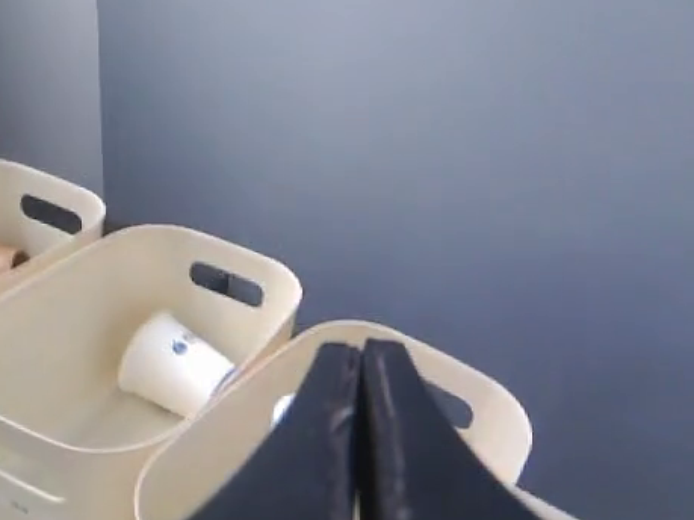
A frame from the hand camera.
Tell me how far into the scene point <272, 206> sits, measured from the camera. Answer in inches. Its depth is about 44.3 inches.
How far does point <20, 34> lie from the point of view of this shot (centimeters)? 130.6 centimeters, roughly.
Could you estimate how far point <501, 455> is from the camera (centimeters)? Its depth is about 51.4 centimeters.
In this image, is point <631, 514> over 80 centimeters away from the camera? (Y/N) Y
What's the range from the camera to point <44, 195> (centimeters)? 71.1 centimeters or so.
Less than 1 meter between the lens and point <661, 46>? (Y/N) Y
